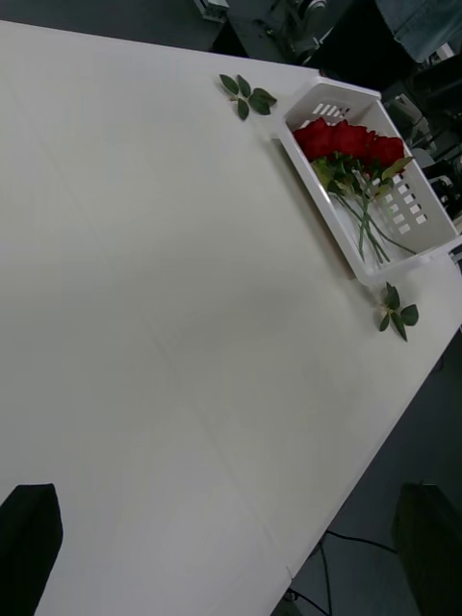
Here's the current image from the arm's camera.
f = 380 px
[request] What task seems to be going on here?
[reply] It looks like flowers and loose leaves are being sorted or gathered on a table, with the flowers in the basket.
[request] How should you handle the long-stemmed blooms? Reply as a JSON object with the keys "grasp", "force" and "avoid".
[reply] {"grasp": "by the stems", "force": "gentle", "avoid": "squeezing the petals"}
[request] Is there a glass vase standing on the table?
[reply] No, there isn't.
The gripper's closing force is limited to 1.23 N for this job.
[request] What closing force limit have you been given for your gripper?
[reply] My gripper's closing force is limited to 1.23 N.
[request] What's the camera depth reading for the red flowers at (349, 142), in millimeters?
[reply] 734
